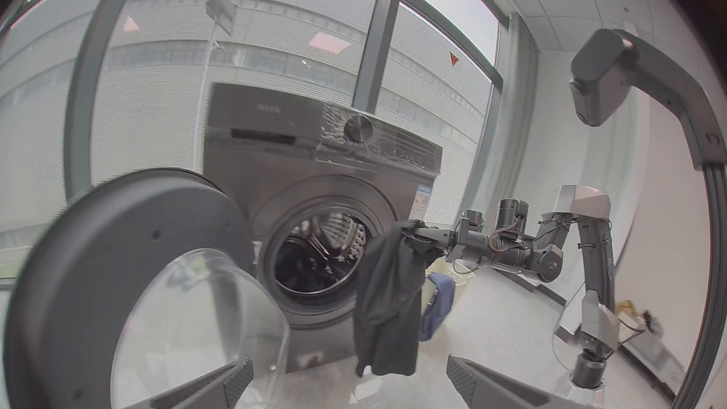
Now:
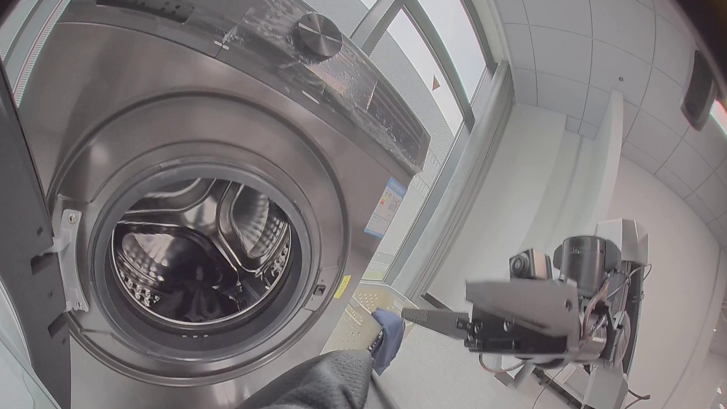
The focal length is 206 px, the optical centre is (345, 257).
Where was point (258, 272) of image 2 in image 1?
[340, 257]
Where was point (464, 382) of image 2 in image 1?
[522, 339]
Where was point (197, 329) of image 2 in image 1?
[315, 295]
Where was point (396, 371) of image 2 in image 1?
[455, 326]
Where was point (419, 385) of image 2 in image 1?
[478, 339]
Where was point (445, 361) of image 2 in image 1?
[505, 320]
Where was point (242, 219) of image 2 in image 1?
[325, 223]
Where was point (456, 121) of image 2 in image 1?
[484, 86]
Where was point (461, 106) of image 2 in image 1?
[486, 70]
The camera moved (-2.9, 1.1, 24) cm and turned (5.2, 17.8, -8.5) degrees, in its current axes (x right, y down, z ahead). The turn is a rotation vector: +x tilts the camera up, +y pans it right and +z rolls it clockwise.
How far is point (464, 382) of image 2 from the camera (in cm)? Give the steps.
Same point in image 1: (522, 339)
Lens distortion: too large to triangulate
Depth by eye ~ 108.5 cm
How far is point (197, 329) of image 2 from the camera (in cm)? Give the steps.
Same point in image 1: (315, 295)
Lens distortion: too large to triangulate
Depth by eye ~ 32.3 cm
